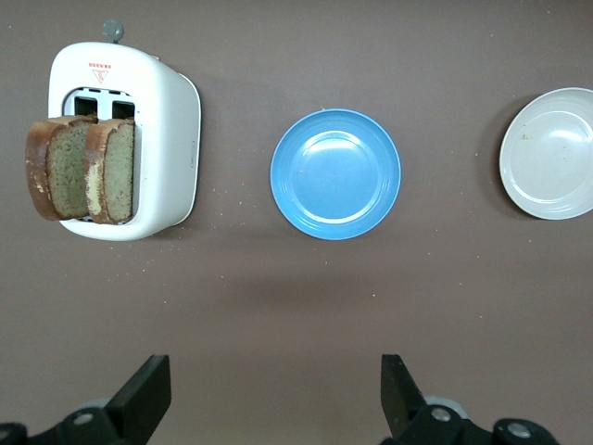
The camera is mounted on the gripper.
To center the brown crusted bread slice at [54, 158] on the gripper's axis, what sideways and vertical motion is required? (Unit: centimeters) -> left: 22.5 centimeters and up: 11.2 centimeters
What horizontal-and-vertical displacement aligns the gripper with the blue plate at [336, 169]? (Unit: centimeters) -> right: 6.7 centimeters and up: 11.6 centimeters
distance camera the brown crusted bread slice at [54, 158]
(Unit: centimeters) -> 34.0 centimeters
After a 54 centimeters push forward along its pointing axis, is the end effector still shy of the blue plate? -> nope
